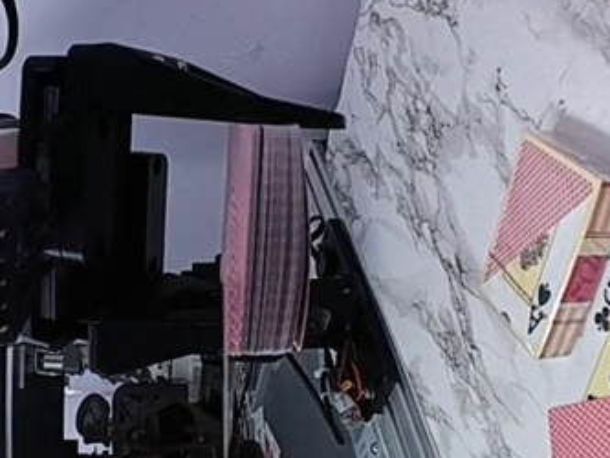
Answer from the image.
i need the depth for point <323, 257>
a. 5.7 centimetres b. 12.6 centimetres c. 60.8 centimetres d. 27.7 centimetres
c. 60.8 centimetres
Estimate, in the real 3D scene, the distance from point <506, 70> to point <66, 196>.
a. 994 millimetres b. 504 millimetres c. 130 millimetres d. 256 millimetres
d. 256 millimetres
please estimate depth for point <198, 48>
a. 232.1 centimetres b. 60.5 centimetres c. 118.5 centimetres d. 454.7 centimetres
b. 60.5 centimetres
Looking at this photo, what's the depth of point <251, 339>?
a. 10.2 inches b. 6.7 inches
b. 6.7 inches
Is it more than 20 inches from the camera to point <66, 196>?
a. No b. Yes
a. No
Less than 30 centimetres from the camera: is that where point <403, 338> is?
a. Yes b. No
b. No
